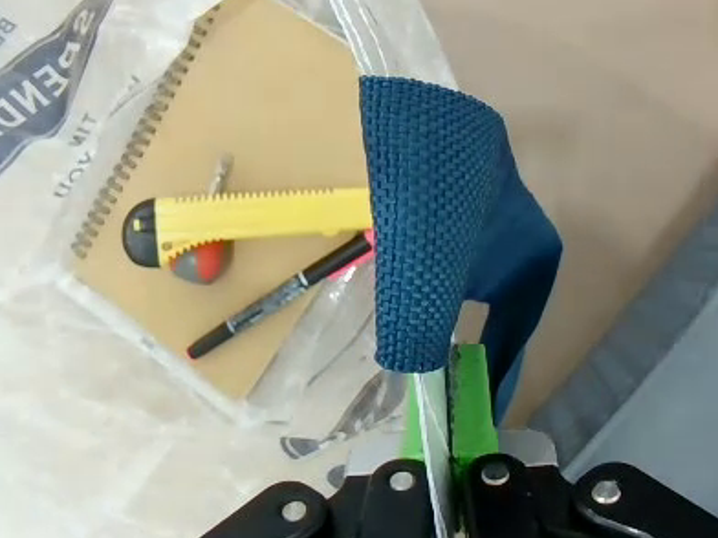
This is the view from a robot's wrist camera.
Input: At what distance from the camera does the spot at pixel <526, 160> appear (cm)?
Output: about 35.9 cm
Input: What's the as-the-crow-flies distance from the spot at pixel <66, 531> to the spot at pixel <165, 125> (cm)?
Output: about 28.5 cm
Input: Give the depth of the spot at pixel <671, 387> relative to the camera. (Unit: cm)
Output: about 35.0 cm
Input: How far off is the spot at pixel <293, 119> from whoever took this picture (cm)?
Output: about 37.2 cm
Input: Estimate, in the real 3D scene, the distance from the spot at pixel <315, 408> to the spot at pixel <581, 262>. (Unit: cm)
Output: about 17.4 cm
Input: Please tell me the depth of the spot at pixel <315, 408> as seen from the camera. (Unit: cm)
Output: about 38.0 cm
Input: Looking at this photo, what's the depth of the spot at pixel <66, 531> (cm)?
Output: about 40.9 cm
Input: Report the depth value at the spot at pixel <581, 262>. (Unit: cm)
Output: about 35.9 cm
